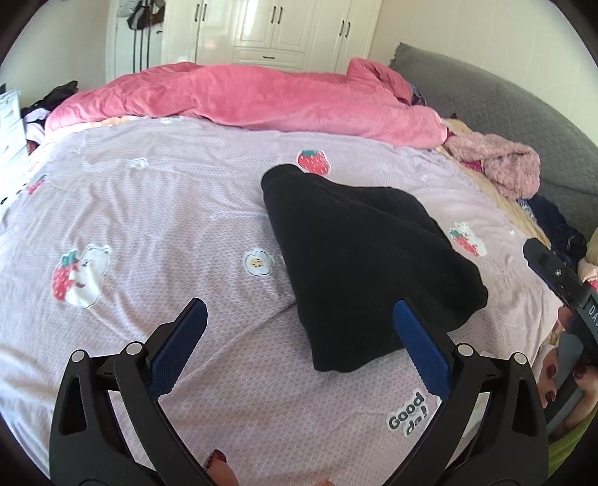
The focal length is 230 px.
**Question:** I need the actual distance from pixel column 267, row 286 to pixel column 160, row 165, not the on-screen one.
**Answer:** 10.6 inches

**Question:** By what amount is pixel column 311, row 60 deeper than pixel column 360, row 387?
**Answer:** 74.3 inches

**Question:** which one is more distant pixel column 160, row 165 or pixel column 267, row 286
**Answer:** Pixel column 160, row 165

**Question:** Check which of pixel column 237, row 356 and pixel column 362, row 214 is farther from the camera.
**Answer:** Pixel column 362, row 214

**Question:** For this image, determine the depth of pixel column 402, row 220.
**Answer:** 9.0 inches

